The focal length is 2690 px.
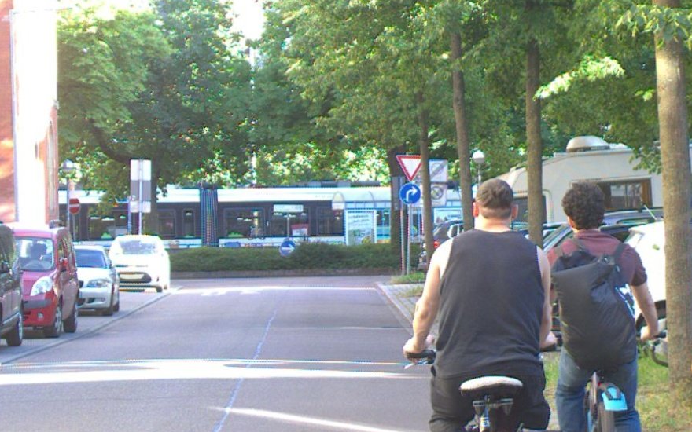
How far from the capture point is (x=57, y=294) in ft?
139

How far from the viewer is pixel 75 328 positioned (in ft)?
140

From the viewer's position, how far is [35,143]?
70.8 meters

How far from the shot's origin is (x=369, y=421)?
22.5 m

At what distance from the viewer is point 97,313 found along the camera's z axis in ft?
149

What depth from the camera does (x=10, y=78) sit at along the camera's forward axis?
7085cm

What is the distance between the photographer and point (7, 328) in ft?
117
